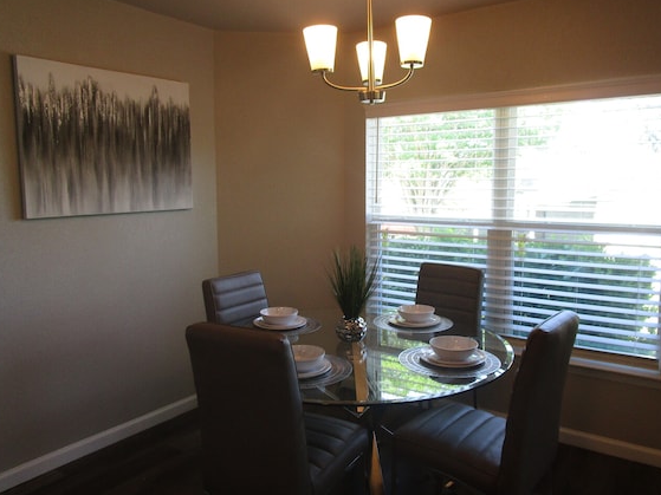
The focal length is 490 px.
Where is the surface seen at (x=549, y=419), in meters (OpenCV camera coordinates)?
(0.84, 0.66, 1.88)

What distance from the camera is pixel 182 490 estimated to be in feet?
8.32

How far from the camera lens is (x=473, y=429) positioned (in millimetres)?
2098

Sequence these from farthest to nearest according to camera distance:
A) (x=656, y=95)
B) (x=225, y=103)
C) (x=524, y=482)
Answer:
(x=225, y=103) > (x=656, y=95) > (x=524, y=482)

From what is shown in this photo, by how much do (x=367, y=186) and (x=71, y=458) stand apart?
245 centimetres

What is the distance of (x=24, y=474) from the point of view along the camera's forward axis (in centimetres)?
263

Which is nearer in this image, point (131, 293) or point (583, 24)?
point (583, 24)

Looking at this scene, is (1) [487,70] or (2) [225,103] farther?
(2) [225,103]

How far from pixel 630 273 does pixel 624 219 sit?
0.30m

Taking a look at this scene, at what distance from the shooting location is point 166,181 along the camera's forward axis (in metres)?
3.18

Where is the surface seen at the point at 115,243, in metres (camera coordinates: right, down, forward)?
(-1.28, -0.02, 2.98)

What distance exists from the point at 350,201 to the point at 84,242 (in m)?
1.73

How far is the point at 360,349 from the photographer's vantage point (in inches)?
89.6

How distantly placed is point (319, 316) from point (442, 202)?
3.69 ft

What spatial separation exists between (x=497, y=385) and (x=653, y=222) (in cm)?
131

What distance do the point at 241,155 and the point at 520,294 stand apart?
2.10 metres

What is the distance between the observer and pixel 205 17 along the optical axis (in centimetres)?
312

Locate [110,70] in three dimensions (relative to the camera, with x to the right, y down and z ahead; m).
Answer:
(-1.26, -1.02, 2.86)

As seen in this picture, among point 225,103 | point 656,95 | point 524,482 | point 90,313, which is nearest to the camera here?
point 524,482

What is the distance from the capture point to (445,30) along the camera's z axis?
120 inches

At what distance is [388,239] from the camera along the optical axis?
3474 mm

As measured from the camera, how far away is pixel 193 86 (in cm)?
332
